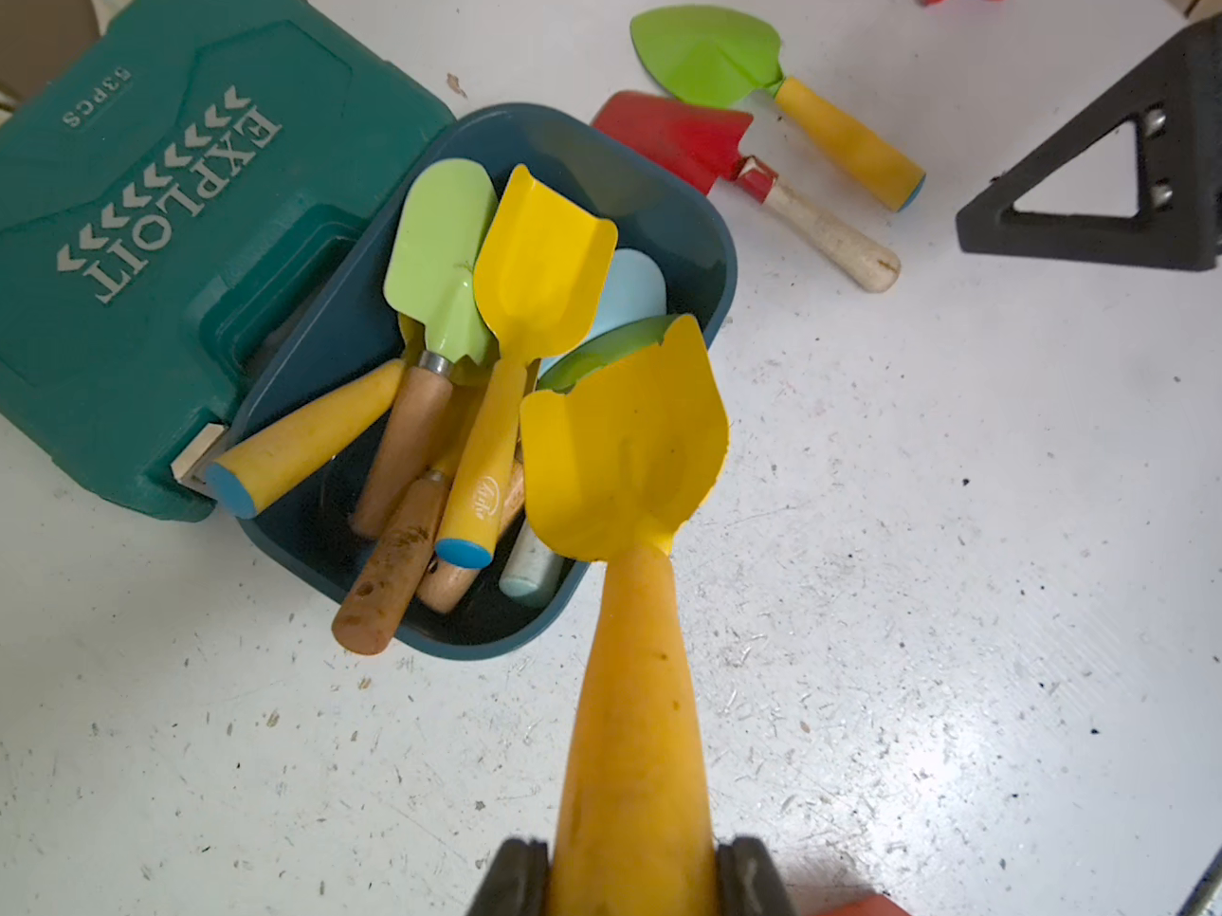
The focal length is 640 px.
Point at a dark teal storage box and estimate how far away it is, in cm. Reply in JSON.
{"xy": [346, 337], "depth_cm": 30.7}
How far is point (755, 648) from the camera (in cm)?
33.7
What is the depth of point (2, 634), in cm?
31.1
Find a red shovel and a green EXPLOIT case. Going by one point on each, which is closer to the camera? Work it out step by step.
Red shovel: pixel (681, 136), depth ≈ 37.8 cm
Green EXPLOIT case: pixel (106, 249), depth ≈ 29.9 cm
Depths: 29.9 < 37.8
Answer: green EXPLOIT case
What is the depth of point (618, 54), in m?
0.418
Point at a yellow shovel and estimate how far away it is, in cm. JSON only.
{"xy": [549, 246], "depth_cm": 34.1}
